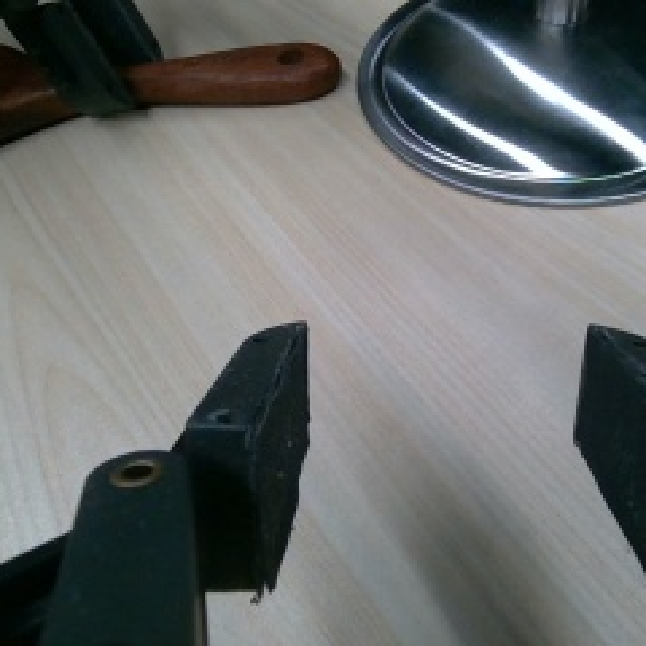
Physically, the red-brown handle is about 8.0 centimeters in length.
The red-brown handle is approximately 2.0 centimeters in width.
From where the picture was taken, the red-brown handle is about 21.7 centimeters away.
